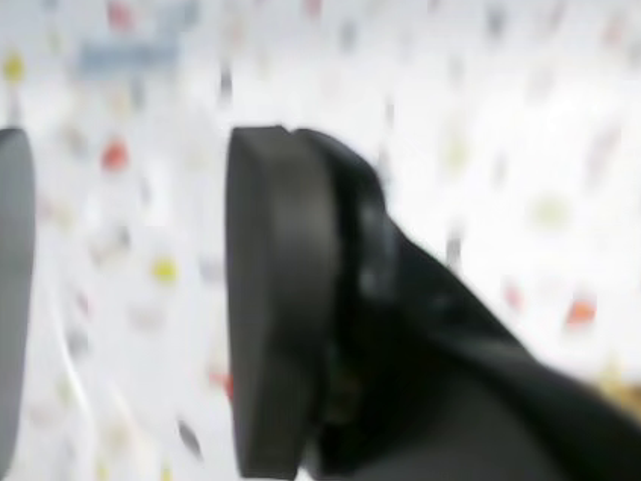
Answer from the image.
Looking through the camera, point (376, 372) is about 9 centimetres away.
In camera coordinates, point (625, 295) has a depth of 27 centimetres.
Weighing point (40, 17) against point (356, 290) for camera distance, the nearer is point (356, 290).
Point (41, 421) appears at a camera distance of 28 centimetres.
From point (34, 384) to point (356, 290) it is 23 centimetres.
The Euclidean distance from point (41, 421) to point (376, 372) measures 22 centimetres.
